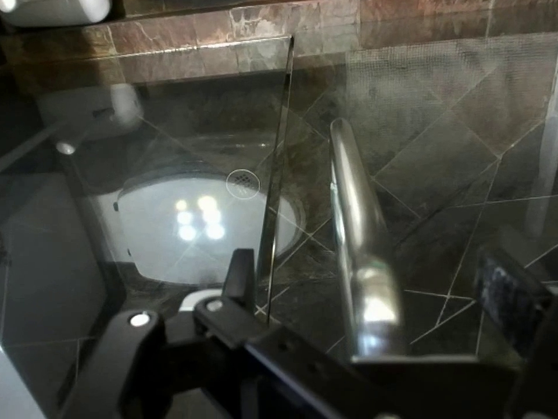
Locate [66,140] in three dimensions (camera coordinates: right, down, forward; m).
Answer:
(-0.557, -0.181, 1.134)

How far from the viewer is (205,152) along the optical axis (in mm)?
1208

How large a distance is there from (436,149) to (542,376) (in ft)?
4.22

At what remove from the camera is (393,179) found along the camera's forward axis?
1328 millimetres

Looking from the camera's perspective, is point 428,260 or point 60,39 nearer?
point 60,39

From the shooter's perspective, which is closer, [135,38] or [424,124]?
[135,38]

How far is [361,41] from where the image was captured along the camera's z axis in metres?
1.04

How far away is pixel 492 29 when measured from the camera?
101.4cm

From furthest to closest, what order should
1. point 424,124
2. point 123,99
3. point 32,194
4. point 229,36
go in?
point 424,124 > point 123,99 > point 229,36 > point 32,194

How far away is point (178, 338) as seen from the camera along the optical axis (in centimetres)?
11.3

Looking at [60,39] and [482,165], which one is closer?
[60,39]

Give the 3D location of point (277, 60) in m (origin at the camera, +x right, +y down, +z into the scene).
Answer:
(-0.003, -0.369, 1.060)

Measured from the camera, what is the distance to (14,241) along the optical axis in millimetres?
827

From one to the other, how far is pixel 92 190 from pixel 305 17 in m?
0.65

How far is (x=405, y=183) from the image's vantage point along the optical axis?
133.1 cm

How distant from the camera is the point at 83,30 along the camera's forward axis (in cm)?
105.1

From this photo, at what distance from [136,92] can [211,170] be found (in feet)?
0.92

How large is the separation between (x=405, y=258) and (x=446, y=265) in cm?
16.1

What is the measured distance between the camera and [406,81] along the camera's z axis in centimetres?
116.6

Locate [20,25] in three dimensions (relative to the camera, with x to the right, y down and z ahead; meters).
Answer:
(-0.633, -0.450, 1.064)

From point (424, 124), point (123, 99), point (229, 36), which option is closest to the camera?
point (229, 36)

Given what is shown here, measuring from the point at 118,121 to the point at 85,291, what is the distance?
17.91 inches

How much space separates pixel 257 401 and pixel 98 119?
119.6 centimetres
